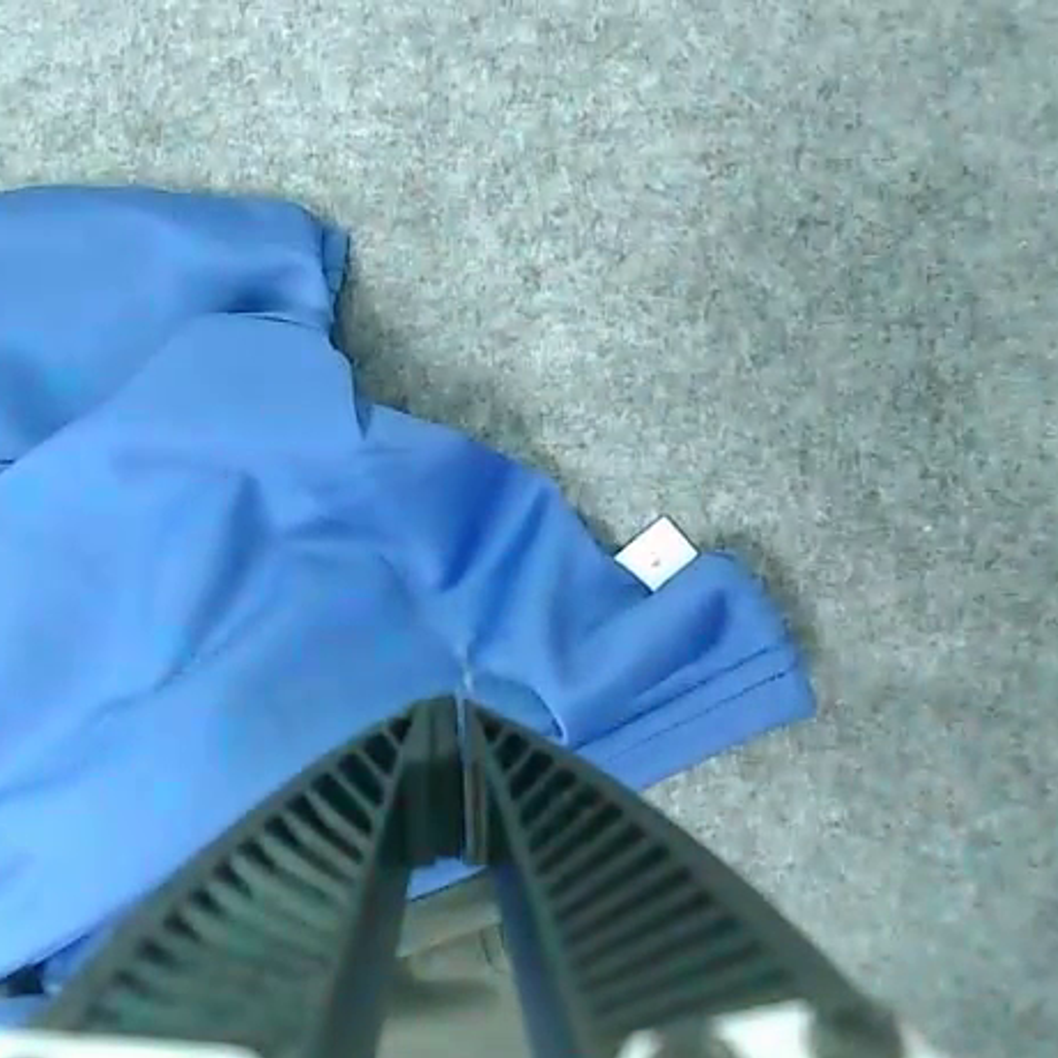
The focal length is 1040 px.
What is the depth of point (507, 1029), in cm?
25.8
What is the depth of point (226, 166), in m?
0.263
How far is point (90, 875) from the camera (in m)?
0.206
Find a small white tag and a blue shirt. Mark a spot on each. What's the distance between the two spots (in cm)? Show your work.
Small white tag: at (656, 553), depth ≈ 25.4 cm
Blue shirt: at (162, 562), depth ≈ 23.3 cm
Difference in the image plane ≈ 11.4 cm
Depth difference = 25.4 − 23.3 = 2.1 cm
Distance = √(difference in the image plane² + depth difference²) = √(11.4² + 2.1²) = 11.6 cm
